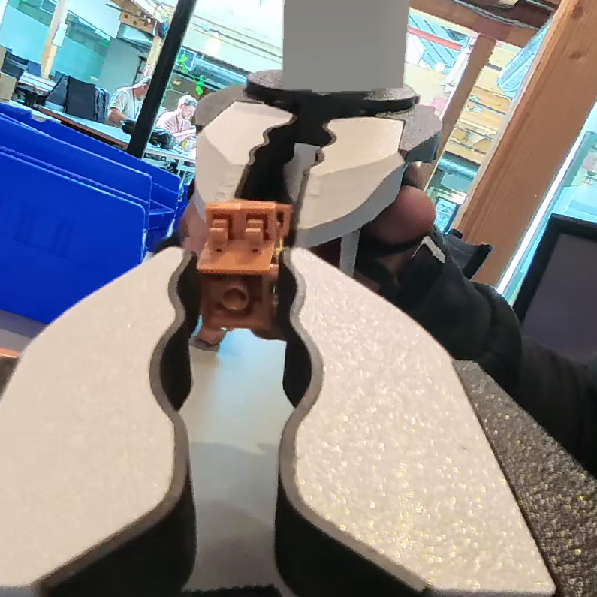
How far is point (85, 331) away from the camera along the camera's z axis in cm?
9.6

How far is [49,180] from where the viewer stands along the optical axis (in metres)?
0.363

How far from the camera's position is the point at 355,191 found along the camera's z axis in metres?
0.181

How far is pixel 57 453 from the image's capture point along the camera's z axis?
7.4cm

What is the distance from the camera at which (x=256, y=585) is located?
244 millimetres

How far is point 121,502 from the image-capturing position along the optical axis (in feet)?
0.226

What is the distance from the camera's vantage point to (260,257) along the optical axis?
0.134 m
